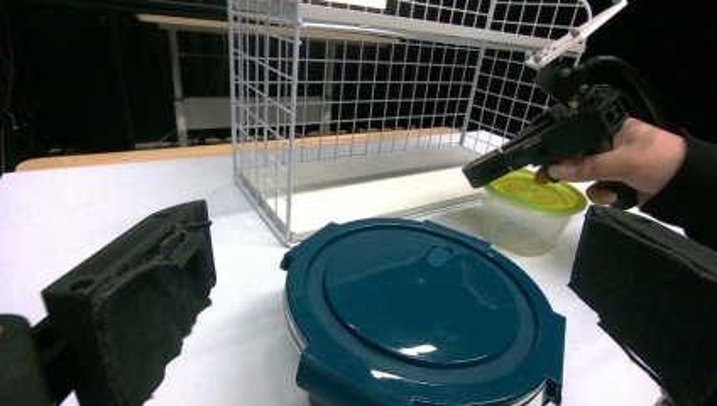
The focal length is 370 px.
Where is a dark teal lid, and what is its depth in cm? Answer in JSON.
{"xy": [415, 308], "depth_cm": 18.8}
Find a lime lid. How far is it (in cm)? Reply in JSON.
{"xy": [533, 197], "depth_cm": 37.3}
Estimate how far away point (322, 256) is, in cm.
22.4
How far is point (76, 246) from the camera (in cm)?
30.7
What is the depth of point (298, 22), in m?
0.258
